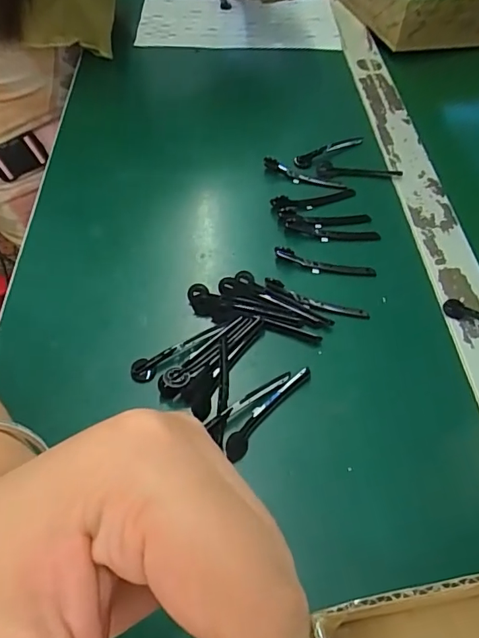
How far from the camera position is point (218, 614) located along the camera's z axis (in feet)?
0.265

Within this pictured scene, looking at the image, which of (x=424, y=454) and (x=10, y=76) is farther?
(x=10, y=76)

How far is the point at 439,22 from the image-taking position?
0.528 m

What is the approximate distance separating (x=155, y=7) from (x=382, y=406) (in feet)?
1.917

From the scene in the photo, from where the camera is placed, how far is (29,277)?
34.1 cm

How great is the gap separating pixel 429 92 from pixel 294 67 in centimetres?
18.9

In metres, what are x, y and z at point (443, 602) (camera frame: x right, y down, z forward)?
(0.093, 0.130, 0.217)

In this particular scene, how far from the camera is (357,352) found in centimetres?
30.8

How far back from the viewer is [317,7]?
0.594 m

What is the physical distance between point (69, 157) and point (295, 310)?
0.268 m

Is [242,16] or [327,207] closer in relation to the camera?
[327,207]

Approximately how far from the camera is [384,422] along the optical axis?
0.283 meters

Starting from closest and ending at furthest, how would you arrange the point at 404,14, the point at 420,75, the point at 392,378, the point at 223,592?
the point at 223,592 < the point at 392,378 < the point at 404,14 < the point at 420,75

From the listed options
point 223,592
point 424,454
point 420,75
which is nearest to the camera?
point 223,592

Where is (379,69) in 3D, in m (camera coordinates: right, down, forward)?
(0.154, -0.275, 0.524)

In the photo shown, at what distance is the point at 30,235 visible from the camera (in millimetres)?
363

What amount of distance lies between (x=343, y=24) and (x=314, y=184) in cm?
30.1

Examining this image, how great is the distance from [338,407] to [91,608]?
215mm

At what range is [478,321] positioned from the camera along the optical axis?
32.1 centimetres

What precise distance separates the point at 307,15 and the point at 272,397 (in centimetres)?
52.5

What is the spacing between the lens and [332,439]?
0.276 metres

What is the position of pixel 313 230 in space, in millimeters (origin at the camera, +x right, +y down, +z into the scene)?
(57, -69, 368)

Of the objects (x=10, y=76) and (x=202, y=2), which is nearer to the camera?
(x=10, y=76)
